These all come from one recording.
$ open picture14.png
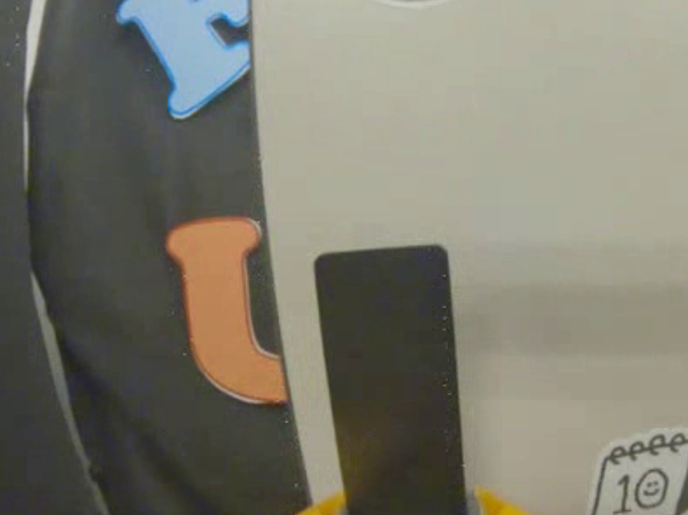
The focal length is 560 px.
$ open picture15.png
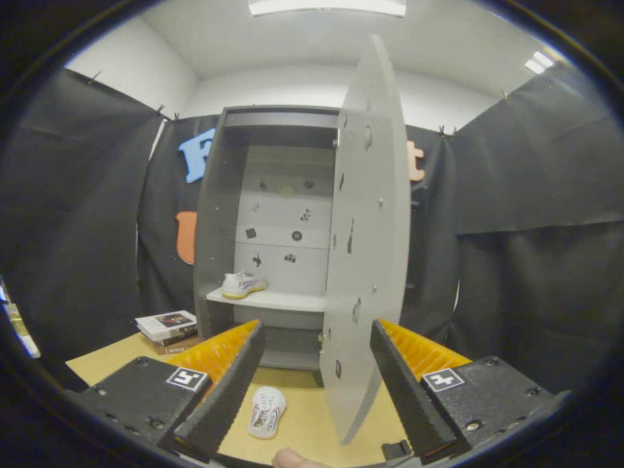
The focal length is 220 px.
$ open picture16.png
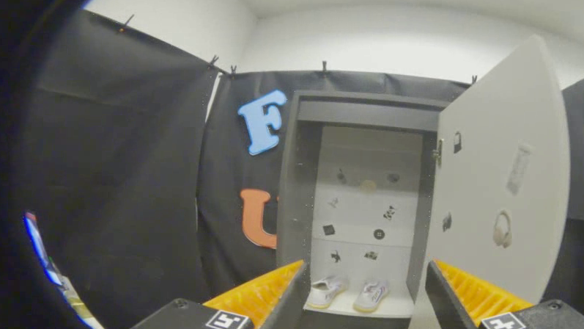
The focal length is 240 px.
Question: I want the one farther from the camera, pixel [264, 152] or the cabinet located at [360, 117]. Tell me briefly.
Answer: Pixel [264, 152] is farther.

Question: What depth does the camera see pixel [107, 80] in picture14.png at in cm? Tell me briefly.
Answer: Roughly 98.1 cm from the viewpoint.

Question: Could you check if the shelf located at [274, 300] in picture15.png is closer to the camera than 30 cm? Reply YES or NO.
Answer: NO

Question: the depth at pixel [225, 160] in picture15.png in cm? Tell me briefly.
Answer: Depth: 59.3 cm.

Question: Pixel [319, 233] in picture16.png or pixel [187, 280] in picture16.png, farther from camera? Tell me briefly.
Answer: Probably pixel [187, 280] in picture16.png.

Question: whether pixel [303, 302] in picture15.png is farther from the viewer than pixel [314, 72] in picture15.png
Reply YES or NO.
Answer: NO

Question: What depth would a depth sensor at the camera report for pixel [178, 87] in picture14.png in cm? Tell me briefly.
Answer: Depth: 95.5 cm.

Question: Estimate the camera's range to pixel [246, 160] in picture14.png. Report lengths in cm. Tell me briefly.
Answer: It's 93.2 cm away.

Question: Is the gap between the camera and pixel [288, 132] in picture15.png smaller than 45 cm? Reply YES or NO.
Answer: NO

